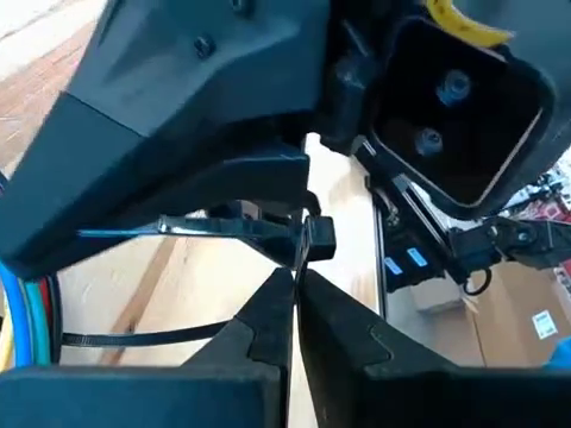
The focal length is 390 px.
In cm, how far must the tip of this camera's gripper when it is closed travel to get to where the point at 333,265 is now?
25.4

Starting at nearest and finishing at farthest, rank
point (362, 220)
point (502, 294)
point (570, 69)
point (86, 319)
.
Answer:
point (570, 69) < point (86, 319) < point (362, 220) < point (502, 294)

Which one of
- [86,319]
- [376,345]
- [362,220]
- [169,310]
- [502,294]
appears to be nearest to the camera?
[376,345]

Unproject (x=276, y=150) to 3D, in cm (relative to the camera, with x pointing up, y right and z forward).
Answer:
(1.8, -0.3, 11.0)

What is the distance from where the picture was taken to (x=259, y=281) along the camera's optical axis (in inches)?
10.38

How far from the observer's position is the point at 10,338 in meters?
0.128

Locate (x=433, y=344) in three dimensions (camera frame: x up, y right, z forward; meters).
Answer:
(-0.832, 0.939, 2.524)

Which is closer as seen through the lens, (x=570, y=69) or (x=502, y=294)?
(x=570, y=69)

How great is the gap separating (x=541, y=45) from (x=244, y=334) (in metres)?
0.090

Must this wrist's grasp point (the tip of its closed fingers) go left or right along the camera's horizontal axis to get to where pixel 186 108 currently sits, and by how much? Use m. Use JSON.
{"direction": "left", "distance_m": 0.022}

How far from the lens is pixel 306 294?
0.281 ft

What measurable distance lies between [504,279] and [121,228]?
3.269 metres

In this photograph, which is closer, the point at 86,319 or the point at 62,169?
the point at 62,169

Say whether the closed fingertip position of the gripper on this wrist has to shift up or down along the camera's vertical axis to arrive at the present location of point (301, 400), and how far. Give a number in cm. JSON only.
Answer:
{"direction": "down", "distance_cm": 9.9}

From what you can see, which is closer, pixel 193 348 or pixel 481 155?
pixel 481 155

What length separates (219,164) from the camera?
103mm

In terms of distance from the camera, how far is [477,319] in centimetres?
266.8

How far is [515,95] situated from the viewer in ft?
0.309

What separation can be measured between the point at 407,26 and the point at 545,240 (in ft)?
2.011

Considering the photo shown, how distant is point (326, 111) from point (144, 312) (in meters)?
0.132

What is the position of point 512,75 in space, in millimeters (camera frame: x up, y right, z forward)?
(32, 52, 93)

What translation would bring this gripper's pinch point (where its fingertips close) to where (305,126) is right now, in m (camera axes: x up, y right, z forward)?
(0.047, 0.005, 0.009)

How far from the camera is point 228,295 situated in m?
0.234

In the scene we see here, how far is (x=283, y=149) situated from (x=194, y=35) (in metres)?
0.039

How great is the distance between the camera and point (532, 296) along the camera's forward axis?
9.177ft

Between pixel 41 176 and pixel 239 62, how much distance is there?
0.049m

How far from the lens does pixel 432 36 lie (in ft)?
0.327
